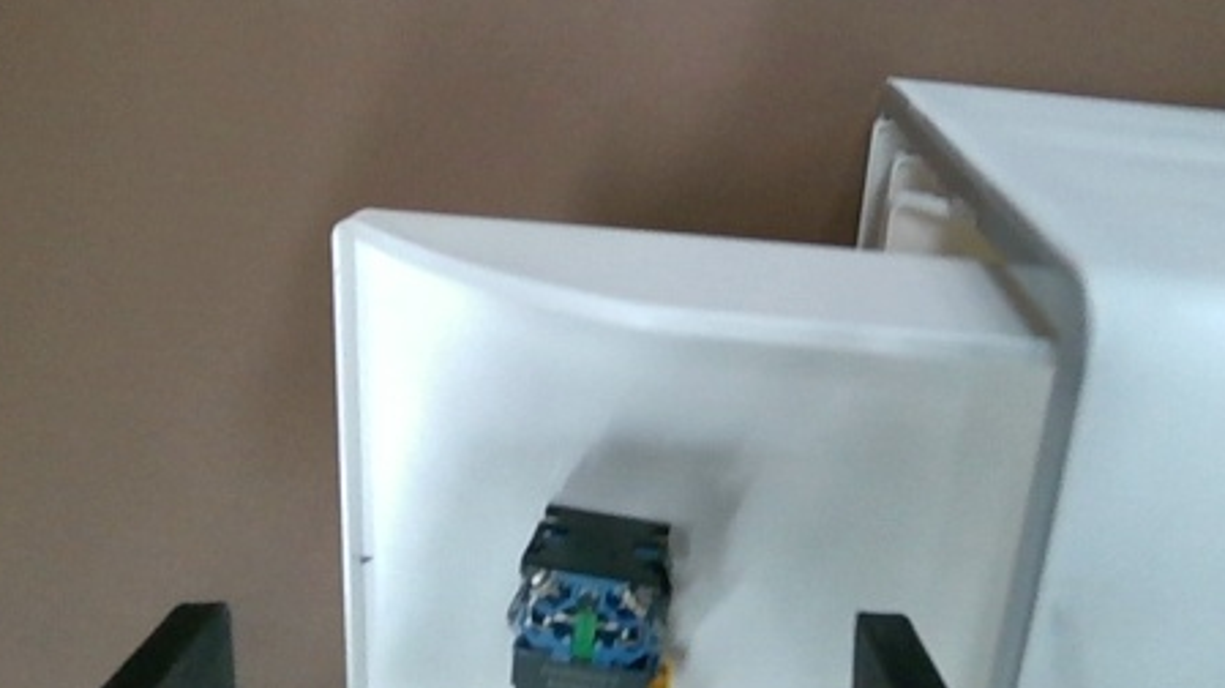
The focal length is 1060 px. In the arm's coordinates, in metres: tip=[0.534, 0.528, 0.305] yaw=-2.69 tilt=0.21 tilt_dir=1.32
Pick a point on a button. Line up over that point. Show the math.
Button: pixel (590, 637)
Where the gripper would land: (625, 389)
Error right in the picture ≈ -0.007 m
Error up in the picture ≈ -0.056 m
Picture right, in the arm's axes = (cos(yaw), sin(yaw)) = (cos(-2.69), sin(-2.69)) = (-0.900, -0.436)
Picture up, in the arm's axes = (-sin(yaw), cos(yaw)) = (0.436, -0.900)
Move = error right × picture right + error up × picture up = -0.007 × (-0.900, -0.436) + (-0.056) × (0.436, -0.900) = (-0.018, 0.053) m
Goal = tip + move = (0.534, 0.528) + (-0.018, 0.053) = (0.516, 0.581) m
Distance to move = √((-0.018)² + 0.053²) = 0.056 m
Already lined up (within 0.02 m)? 0.056 ≥ 0.02, so no
